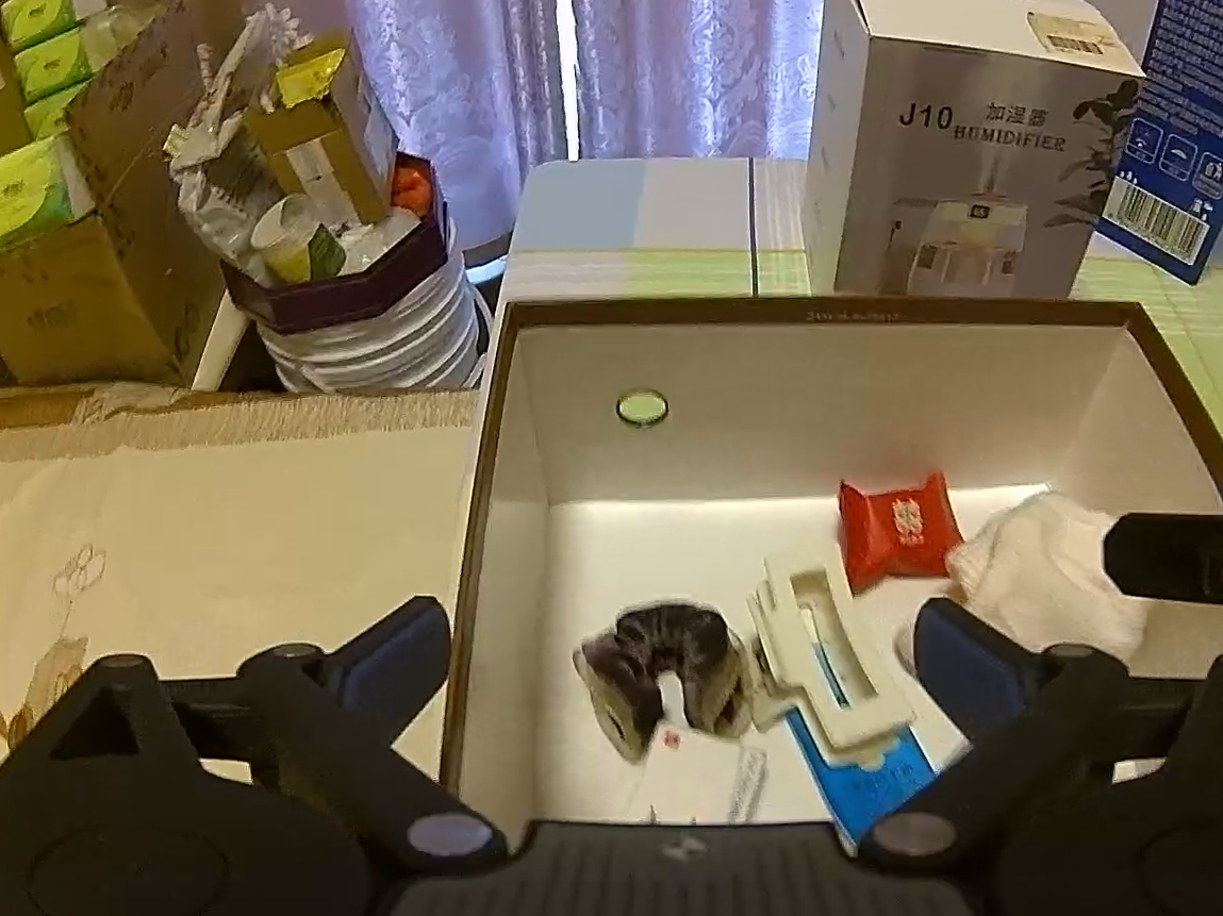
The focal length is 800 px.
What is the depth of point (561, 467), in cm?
32.7
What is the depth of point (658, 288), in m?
0.454
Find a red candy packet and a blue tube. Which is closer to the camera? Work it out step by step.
Red candy packet: pixel (897, 532), depth ≈ 31.1 cm
Blue tube: pixel (871, 776), depth ≈ 25.6 cm
Compare the depths: 25.6 < 31.1
Answer: blue tube
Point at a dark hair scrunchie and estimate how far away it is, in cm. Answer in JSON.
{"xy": [668, 663], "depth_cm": 26.6}
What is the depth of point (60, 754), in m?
0.061
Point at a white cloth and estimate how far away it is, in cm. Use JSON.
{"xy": [1044, 580], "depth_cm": 25.3}
